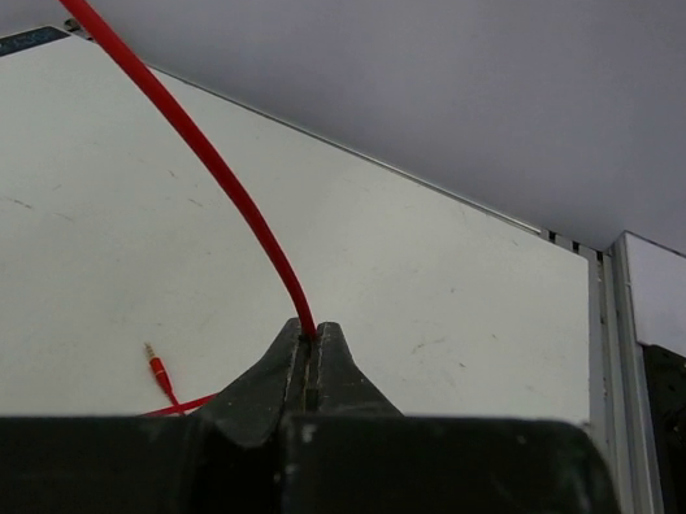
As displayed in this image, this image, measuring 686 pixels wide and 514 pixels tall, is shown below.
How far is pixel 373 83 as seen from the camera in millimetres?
605

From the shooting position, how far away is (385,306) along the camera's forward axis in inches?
16.43

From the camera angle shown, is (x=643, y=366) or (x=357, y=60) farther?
(x=357, y=60)

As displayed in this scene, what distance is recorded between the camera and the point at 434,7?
542 mm

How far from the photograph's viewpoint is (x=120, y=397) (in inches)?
11.76

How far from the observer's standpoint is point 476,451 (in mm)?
33

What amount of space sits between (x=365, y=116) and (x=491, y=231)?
8.35 inches

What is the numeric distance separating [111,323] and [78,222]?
0.353ft

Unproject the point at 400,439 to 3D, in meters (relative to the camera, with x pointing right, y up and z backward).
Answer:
(0.004, -0.012, -0.033)

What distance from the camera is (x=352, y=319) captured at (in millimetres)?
396

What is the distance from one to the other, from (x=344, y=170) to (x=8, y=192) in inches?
12.31

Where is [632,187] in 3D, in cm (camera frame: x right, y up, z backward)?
(32.5, 7.8, -57.9)

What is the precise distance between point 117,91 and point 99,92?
1.9cm

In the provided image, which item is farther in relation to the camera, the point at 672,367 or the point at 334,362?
the point at 672,367

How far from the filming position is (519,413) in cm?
37.4

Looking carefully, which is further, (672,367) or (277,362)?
(672,367)

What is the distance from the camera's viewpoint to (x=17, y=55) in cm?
55.3

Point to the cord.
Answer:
[204,155]
